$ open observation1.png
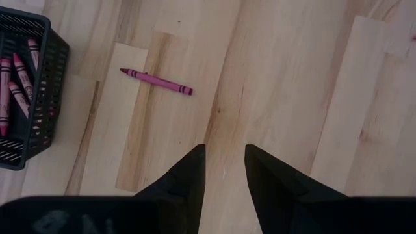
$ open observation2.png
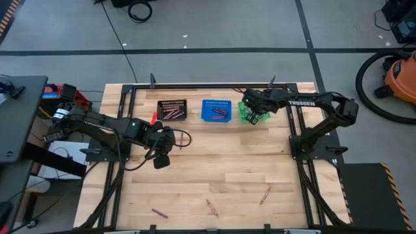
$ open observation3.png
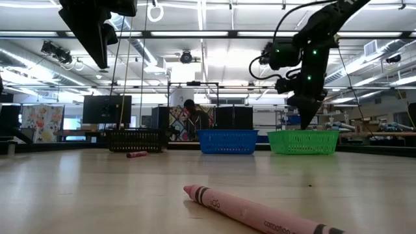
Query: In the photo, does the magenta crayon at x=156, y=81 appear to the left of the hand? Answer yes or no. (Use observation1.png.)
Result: yes
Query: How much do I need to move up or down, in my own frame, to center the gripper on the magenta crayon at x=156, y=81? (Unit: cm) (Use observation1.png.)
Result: 1.1 up
